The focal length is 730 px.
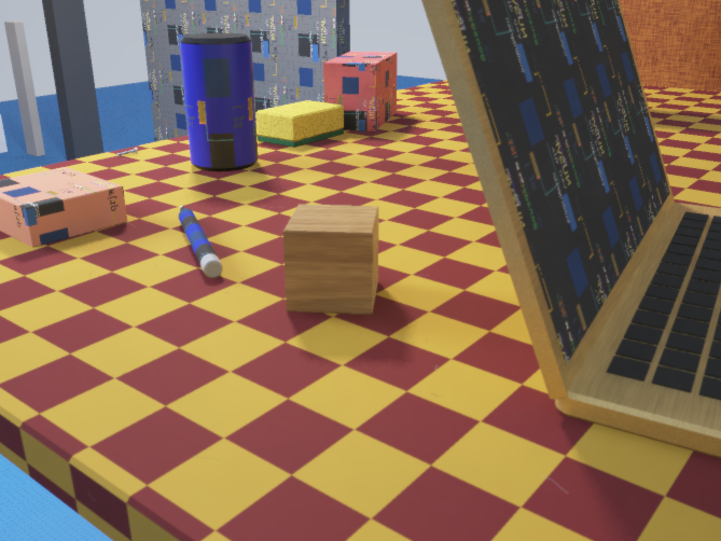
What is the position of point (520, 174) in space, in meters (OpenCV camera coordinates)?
(0.068, -0.041, 0.315)

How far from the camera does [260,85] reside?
2022mm

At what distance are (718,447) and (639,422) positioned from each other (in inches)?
1.16

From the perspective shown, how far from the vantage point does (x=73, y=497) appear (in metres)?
0.30

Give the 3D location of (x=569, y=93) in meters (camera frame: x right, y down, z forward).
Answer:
(0.112, -0.095, 0.395)

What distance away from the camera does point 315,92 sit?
6.251 ft

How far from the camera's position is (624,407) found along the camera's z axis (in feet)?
1.00

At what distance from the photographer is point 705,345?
0.35 metres

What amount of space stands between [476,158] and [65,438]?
0.20 meters

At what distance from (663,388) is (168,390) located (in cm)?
22.0

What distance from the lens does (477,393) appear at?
1.102 ft

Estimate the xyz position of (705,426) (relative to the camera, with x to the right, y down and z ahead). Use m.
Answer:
(0.136, 0.061, 0.292)

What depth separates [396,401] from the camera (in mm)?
330

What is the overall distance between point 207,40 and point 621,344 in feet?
1.53

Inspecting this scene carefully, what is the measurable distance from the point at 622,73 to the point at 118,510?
0.42 meters

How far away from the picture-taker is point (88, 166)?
2.362ft

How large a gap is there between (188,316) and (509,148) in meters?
0.20

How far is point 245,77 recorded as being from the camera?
26.68 inches
